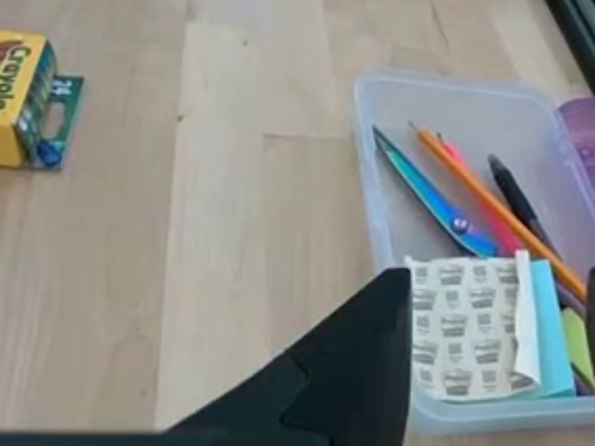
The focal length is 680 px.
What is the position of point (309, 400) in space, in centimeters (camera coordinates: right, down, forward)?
(0.1, 1.7, 6.6)

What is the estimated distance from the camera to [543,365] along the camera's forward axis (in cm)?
28.6

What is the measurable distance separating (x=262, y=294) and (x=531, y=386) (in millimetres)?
129

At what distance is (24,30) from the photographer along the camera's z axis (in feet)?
1.362

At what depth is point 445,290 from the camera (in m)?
0.324

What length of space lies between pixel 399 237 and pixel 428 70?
159 mm

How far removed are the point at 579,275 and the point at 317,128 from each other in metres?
0.173

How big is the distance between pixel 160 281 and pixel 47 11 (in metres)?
0.204

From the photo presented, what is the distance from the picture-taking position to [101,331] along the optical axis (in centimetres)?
30.6

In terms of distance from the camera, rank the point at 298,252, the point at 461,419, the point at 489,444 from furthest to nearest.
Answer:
the point at 298,252 > the point at 489,444 > the point at 461,419

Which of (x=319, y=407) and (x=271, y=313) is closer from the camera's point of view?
(x=319, y=407)

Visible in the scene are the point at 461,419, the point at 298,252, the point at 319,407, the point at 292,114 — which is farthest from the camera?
the point at 292,114

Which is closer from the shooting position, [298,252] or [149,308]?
[149,308]

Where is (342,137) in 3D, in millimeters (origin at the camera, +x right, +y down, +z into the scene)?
(28, -51, 405)

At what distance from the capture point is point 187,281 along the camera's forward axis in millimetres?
327

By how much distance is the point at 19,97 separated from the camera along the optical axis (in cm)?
34.5

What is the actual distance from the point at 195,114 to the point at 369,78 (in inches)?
3.94

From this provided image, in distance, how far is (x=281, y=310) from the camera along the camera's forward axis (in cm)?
32.5

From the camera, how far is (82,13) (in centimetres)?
43.4

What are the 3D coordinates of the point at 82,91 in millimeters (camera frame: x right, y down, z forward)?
(-113, -72, 392)

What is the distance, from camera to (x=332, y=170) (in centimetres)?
38.6

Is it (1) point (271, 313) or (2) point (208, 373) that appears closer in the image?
(2) point (208, 373)

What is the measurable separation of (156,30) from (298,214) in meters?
0.162
